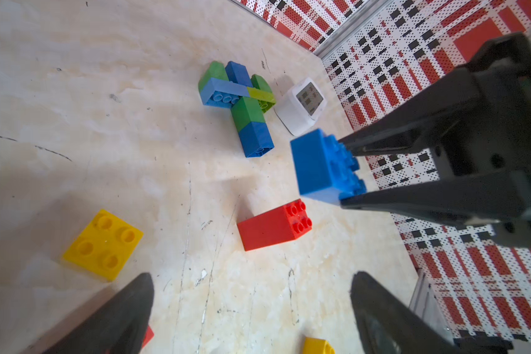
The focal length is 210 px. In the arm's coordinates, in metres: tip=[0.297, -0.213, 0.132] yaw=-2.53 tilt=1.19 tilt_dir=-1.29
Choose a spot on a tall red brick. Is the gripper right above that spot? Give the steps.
Tall red brick: at (273, 228)
Going straight down, the gripper lands at: (159, 299)
Offset right in the image ~ 0.080 m
Offset up in the image ~ 0.059 m
Image right, in the arm's axes = (cos(yaw), sin(yaw)) = (cos(-2.53), sin(-2.53)) = (-0.819, -0.574)
Image up, in the arm's axes = (-sin(yaw), cos(yaw)) = (0.574, -0.819)
Move = offset right * image right + offset up * image up = 0.080 * (-0.819, -0.574) + 0.059 * (0.574, -0.819) = (-0.032, -0.094) m
Goal = tip + move = (0.297, -0.213) + (-0.032, -0.094) = (0.265, -0.307) m
Length of the move = sqrt((-0.032)**2 + (-0.094)**2) = 0.099 m
Lined up (within 0.02 m)? 0.099 >= 0.02, so no
